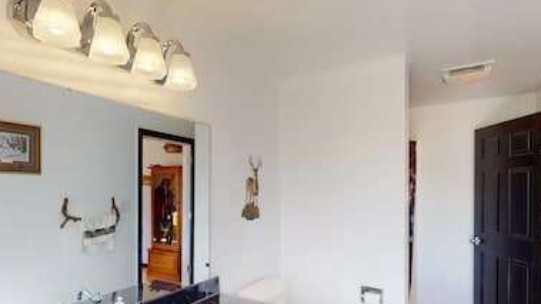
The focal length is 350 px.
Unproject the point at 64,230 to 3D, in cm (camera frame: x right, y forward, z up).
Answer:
(-75, 121, -29)

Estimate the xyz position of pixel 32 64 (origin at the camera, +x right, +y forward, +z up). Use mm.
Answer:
(-806, 1170, 289)

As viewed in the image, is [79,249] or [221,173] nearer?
[79,249]

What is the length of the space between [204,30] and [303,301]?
6.38ft

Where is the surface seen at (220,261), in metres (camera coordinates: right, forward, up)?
(-0.30, 1.97, -0.64)

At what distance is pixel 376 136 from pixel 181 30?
54.1 inches

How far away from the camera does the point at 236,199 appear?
217 centimetres

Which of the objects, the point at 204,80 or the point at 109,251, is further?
the point at 204,80

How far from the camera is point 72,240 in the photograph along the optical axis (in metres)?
1.23

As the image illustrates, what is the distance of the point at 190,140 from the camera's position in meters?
1.84

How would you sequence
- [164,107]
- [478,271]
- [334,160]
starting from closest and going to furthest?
[164,107], [334,160], [478,271]

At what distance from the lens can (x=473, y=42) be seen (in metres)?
2.22

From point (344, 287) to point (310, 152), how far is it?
995 mm

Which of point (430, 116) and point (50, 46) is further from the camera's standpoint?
point (430, 116)

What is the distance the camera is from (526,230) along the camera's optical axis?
2.77m

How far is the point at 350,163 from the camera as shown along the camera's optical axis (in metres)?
2.50

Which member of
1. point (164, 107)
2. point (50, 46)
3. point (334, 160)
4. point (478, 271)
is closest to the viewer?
point (50, 46)

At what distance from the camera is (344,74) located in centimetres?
258

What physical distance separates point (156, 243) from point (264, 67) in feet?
4.71

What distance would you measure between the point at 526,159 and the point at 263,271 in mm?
2140

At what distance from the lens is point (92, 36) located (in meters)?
1.28

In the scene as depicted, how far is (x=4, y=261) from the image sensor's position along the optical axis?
1.03m

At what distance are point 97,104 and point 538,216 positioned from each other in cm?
297
